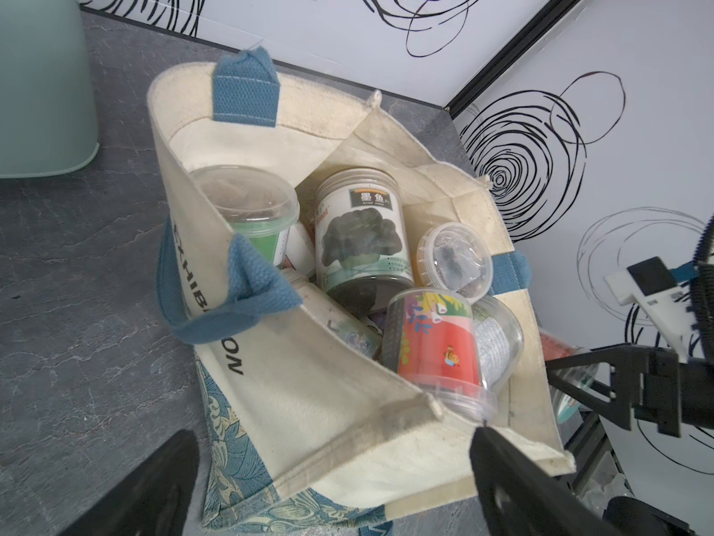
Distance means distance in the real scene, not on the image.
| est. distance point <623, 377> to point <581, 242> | 43.7 centimeters |
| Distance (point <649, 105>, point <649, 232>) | 20.1 centimeters |
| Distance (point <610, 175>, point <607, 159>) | 2.8 centimeters |
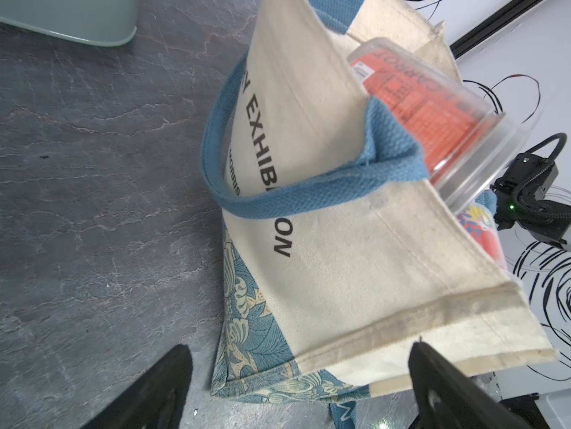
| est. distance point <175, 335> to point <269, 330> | 9.2 centimeters |
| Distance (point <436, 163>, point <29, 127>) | 28.4 centimeters |
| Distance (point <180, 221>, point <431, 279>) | 22.1 centimeters |
